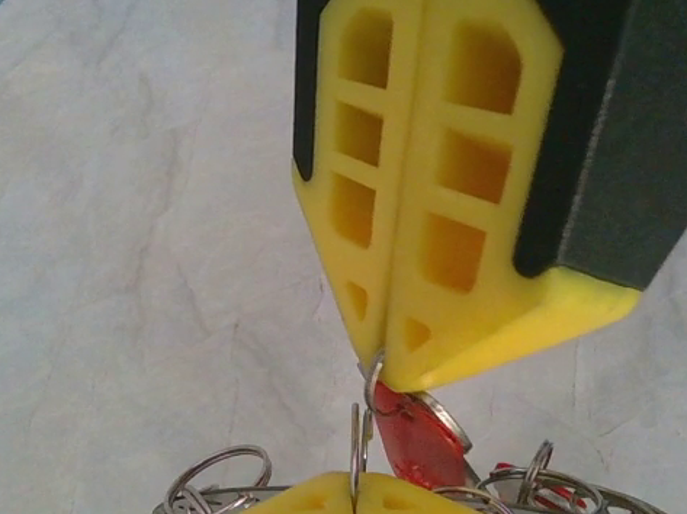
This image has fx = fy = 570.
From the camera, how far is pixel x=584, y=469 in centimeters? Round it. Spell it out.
twenty-five centimetres
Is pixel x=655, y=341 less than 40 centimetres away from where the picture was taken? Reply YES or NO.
YES
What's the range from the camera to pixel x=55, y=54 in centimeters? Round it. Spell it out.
fifty-six centimetres
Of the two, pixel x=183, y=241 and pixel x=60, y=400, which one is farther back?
pixel x=183, y=241
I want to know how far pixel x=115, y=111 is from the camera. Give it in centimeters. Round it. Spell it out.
forty-nine centimetres
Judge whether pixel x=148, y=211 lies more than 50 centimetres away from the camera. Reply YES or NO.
NO
